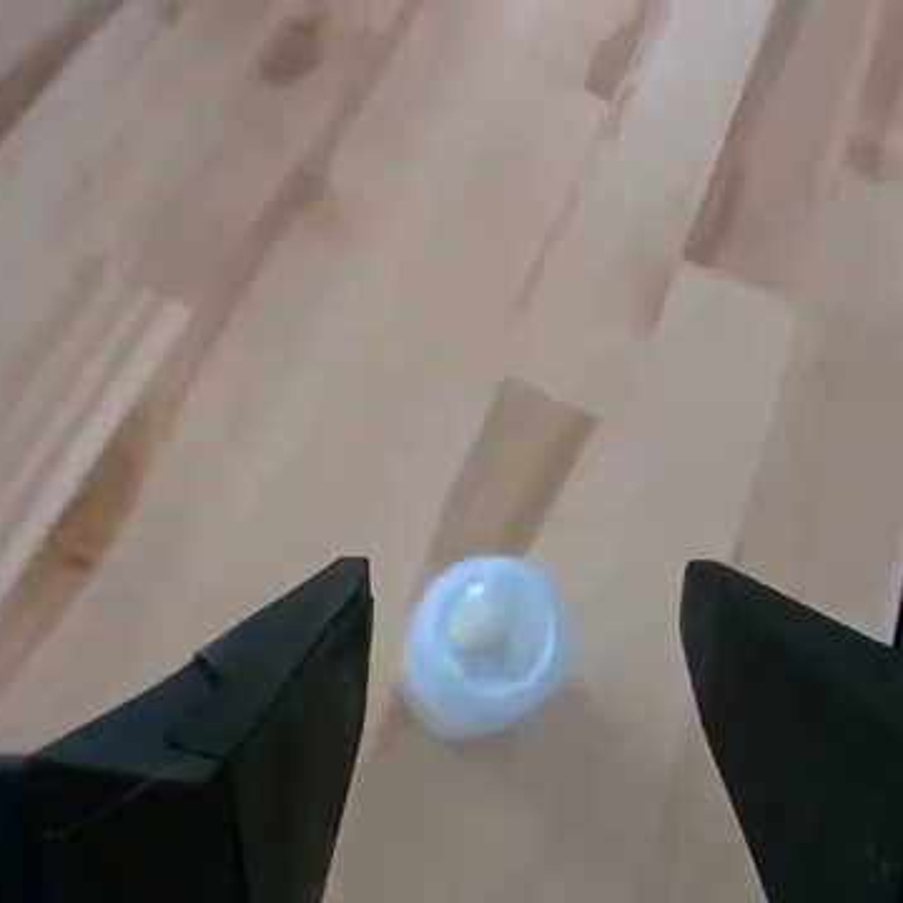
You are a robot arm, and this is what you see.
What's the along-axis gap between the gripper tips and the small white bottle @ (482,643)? Around 1.6 inches
